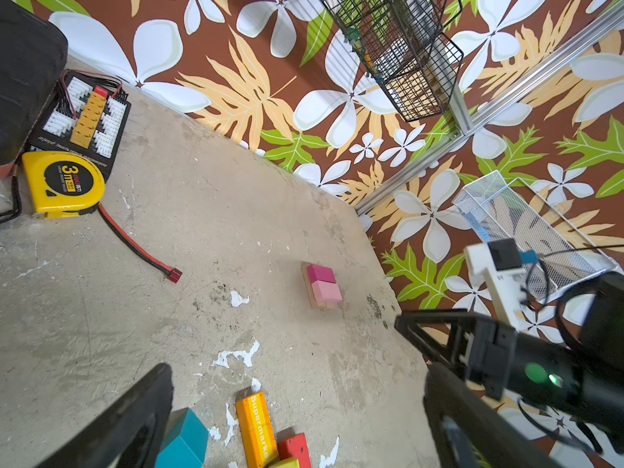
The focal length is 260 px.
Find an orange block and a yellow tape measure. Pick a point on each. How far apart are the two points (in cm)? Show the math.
Orange block: pixel (260, 444), depth: about 25.9 cm
Yellow tape measure: pixel (65, 179), depth: about 24.2 cm
Difference across the image: about 29.9 cm
Depth difference = 25.9 - 24.2 = 1.7 cm
Total distance = sqrt(difference across the image^2 + depth difference^2) = sqrt(29.9^2 + 1.7^2) = 29.9 cm
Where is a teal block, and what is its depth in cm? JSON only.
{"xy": [185, 439], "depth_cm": 20.6}
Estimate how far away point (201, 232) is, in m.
0.362
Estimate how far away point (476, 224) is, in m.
0.647
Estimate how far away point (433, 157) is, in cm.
81.6
